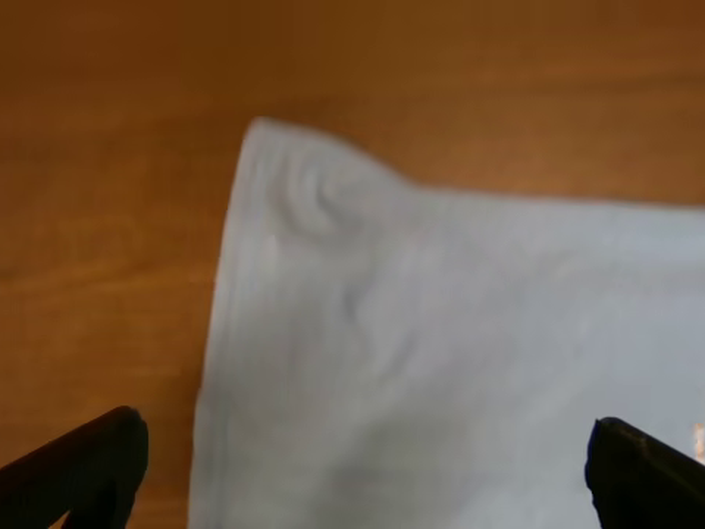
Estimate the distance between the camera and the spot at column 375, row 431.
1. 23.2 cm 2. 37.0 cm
1
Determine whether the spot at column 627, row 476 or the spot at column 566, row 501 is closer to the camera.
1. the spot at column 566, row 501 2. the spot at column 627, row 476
2
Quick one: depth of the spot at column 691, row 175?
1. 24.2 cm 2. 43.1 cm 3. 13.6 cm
1
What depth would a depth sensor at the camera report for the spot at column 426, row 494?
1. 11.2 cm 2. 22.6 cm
2
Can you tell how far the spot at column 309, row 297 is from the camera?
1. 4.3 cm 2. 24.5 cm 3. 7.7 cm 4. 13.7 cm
2
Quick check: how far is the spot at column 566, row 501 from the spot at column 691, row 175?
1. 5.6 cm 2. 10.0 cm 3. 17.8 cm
3
